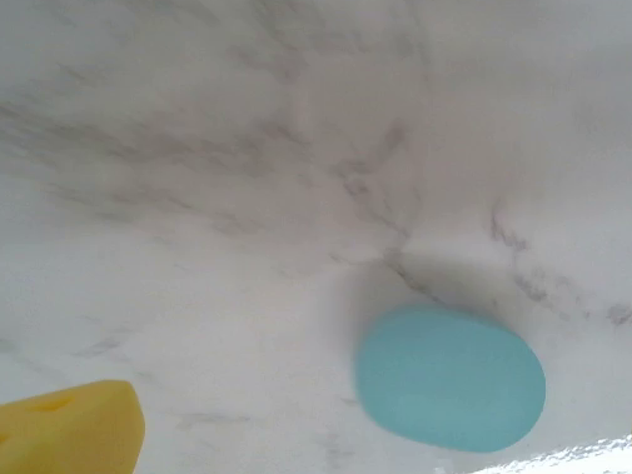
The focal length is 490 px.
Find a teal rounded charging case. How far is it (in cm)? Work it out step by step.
Pixel: (448, 378)
Edges: (357, 352), (542, 406)
Apparent span = √((542 - 357)² + (406 - 352)²) = 193 px
Real span ≈ 5.9 cm
Depth = focal length · real span / apparent span = 490 · 5.9 / 193 = 15.0 cm
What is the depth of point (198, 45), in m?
0.16
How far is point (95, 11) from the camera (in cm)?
16.1
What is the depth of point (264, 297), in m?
0.17
